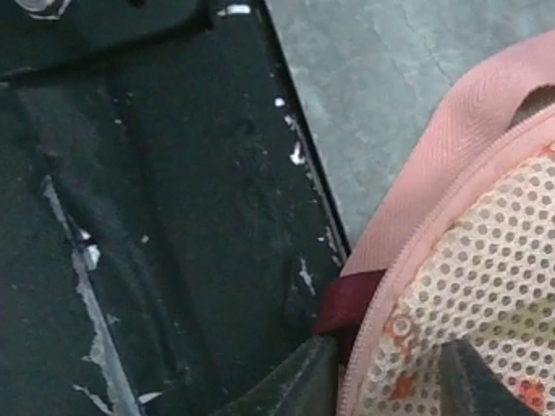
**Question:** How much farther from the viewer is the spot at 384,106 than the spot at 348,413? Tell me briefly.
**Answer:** Depth difference is 47 millimeters.

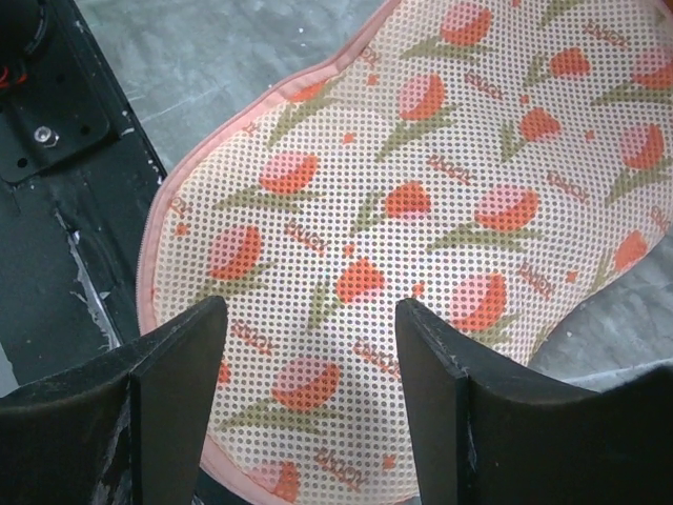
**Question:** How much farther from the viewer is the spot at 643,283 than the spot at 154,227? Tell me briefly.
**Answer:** Depth difference is 54 millimeters.

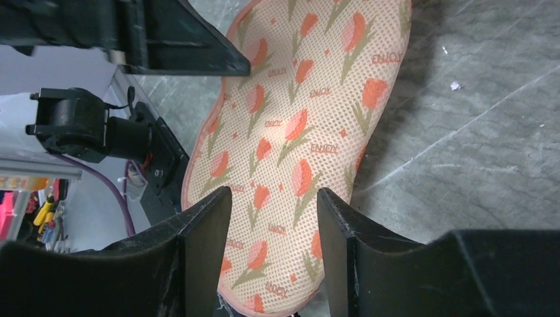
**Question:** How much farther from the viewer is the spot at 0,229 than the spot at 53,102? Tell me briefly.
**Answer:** Depth difference is 708 millimeters.

